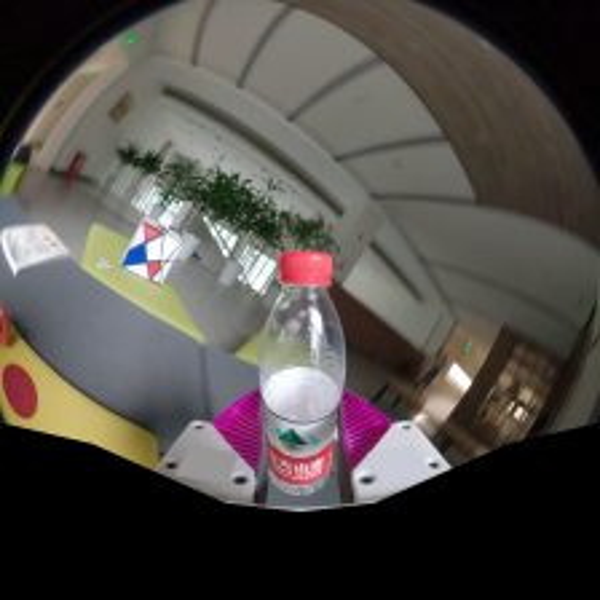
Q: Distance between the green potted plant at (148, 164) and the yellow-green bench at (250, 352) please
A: 6.100 metres
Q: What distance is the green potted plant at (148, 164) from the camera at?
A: 4.211 metres
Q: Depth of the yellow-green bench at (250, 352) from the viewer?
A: 0.935 metres
